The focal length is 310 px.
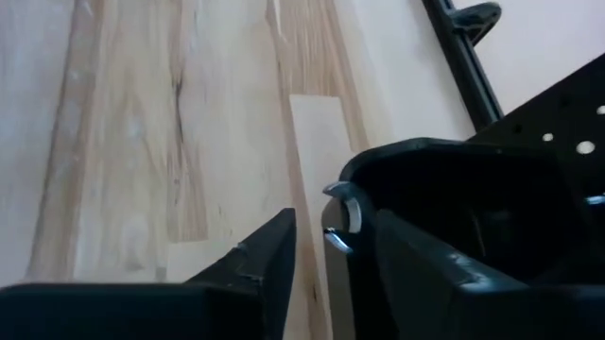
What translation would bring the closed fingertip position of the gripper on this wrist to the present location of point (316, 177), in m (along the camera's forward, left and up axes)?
(0.109, 0.004, 0.014)

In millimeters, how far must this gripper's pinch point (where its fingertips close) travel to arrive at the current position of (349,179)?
16

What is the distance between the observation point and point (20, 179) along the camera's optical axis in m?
0.163

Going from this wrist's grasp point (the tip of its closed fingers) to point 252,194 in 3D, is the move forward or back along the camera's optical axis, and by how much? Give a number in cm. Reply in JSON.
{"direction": "forward", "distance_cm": 9.0}

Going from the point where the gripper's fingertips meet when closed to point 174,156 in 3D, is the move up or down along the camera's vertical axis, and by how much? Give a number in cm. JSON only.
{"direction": "up", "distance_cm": 2.8}

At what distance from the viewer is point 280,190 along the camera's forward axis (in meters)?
0.206

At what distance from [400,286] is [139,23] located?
0.250m

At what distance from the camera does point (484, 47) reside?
352 millimetres

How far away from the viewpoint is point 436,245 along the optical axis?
0.075m

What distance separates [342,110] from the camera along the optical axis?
0.820 ft

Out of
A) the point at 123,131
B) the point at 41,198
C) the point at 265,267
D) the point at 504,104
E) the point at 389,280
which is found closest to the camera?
the point at 265,267

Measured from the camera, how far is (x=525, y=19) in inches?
16.33

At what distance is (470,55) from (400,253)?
30.0 centimetres

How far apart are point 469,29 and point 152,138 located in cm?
32.1

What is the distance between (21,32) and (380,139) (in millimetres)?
258

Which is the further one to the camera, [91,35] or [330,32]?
[330,32]

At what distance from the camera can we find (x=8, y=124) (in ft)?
0.563

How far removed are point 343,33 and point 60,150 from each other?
24.1cm

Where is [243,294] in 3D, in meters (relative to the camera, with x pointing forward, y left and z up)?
(0.052, 0.011, -0.021)

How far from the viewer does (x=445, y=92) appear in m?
0.299

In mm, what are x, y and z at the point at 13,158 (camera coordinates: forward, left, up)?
(166, 161, 7)

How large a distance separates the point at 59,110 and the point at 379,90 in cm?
23.5

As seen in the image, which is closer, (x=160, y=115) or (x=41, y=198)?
(x=41, y=198)

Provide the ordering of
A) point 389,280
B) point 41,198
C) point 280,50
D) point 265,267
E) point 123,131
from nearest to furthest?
1. point 265,267
2. point 389,280
3. point 41,198
4. point 123,131
5. point 280,50

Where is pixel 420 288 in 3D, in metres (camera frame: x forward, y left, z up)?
(0.069, -0.026, -0.027)

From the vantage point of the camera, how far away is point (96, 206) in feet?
0.554

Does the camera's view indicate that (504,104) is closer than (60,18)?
No
